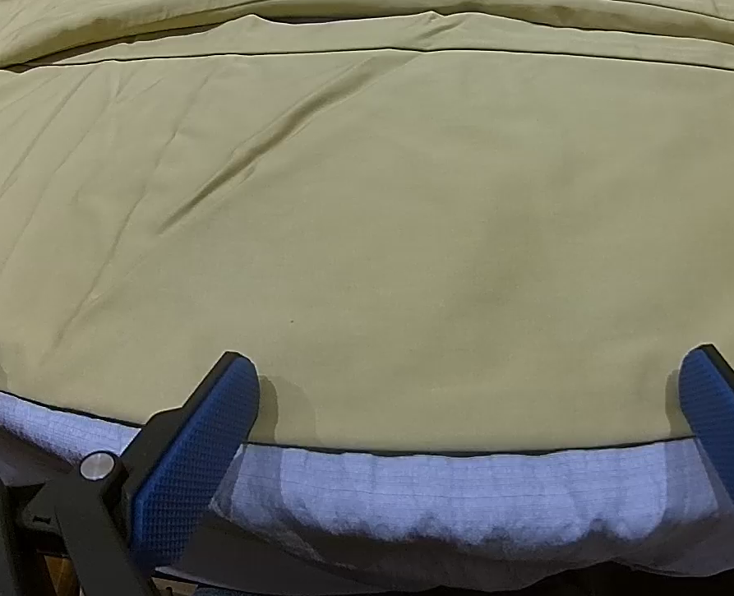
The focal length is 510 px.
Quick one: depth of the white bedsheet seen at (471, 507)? Looks like 10.0 cm.
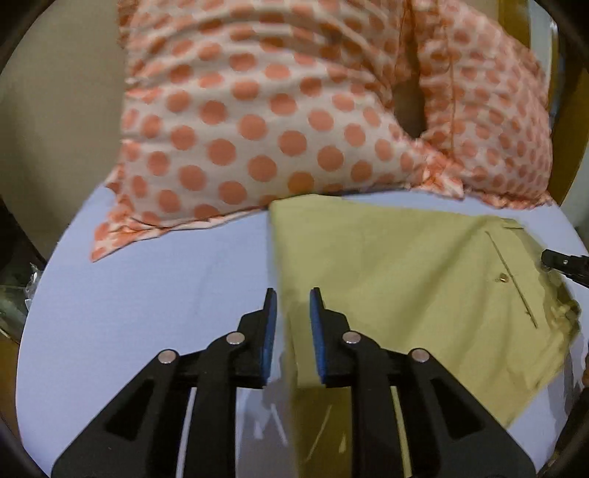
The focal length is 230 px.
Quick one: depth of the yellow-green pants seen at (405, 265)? Looks like 15.6 cm.
